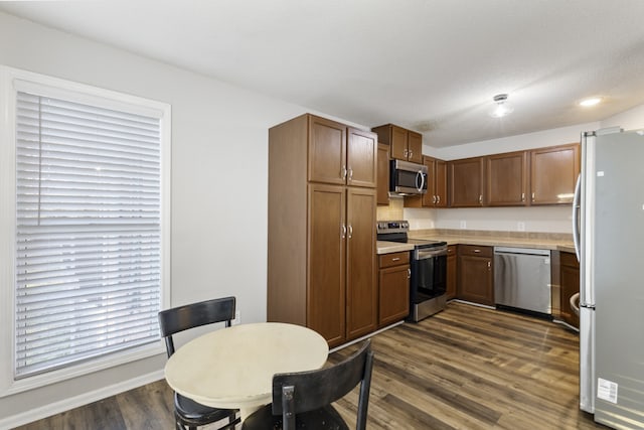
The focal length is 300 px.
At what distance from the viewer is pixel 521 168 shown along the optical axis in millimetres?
4207

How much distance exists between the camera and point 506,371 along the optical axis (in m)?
2.53

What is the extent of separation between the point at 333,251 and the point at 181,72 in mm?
2071

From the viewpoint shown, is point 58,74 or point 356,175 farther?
point 356,175

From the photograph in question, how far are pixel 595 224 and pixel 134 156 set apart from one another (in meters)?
3.29

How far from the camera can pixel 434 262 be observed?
13.0 ft

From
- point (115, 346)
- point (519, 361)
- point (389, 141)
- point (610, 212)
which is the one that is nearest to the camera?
point (610, 212)

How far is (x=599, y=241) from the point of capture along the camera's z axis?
189cm

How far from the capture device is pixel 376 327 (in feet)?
10.9

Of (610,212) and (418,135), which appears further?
(418,135)

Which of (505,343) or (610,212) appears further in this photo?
(505,343)

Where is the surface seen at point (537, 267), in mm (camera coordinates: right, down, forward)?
(2748, 666, 3773)

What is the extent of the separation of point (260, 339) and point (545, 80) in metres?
3.16

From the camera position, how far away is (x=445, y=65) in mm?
2418

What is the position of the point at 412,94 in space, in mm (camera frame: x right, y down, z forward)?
(910, -1221, 2996)

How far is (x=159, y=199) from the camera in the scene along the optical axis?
7.96 feet

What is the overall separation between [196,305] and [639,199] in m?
2.72

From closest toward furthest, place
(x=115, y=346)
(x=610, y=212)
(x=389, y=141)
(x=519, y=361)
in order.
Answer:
(x=610, y=212) < (x=115, y=346) < (x=519, y=361) < (x=389, y=141)

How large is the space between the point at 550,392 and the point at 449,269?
229 cm

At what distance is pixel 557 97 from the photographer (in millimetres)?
3012

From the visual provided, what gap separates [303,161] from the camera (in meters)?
2.68

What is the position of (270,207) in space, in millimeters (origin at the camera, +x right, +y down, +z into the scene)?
(-532, -72, 3045)

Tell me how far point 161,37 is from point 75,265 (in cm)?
170
